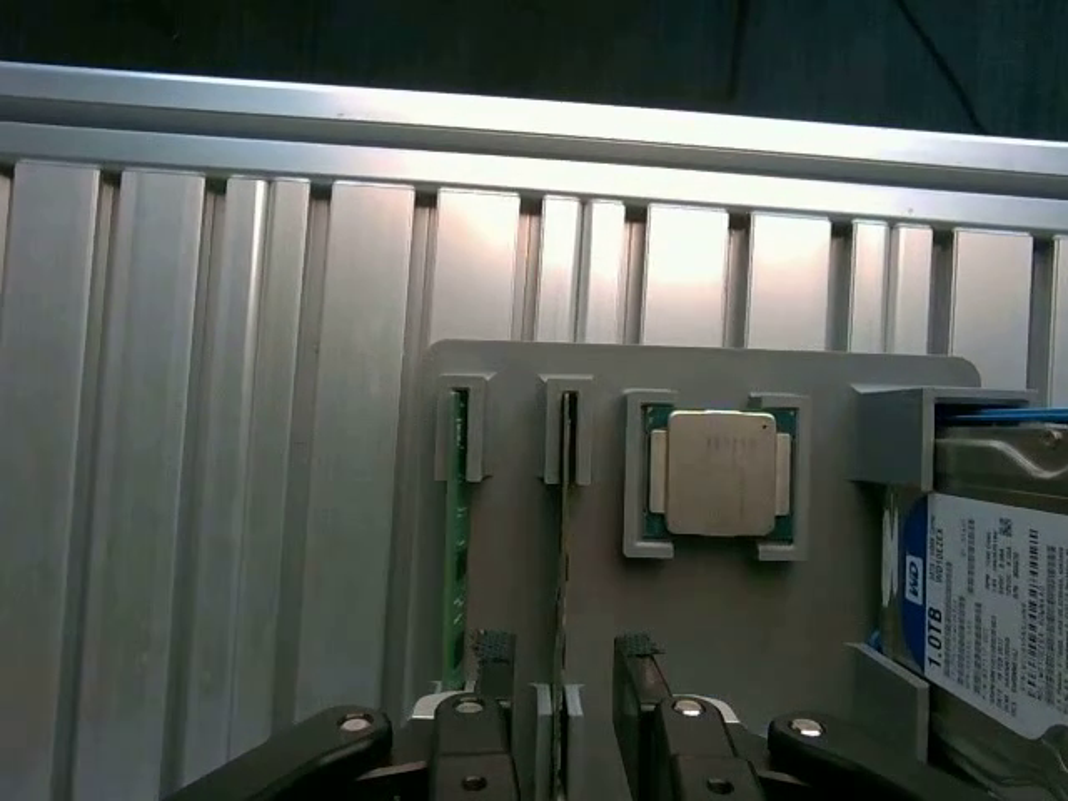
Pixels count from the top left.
<question>What's the actual width across the square silver processor seen at [721, 451] in cm? No need to be exact. Leave out the unit.</question>
<answer>4</answer>
<question>How far away does the square silver processor seen at [721, 451] sit from the point where this was shot in cm? No need to be exact. Leave out the unit.</question>
<answer>23</answer>
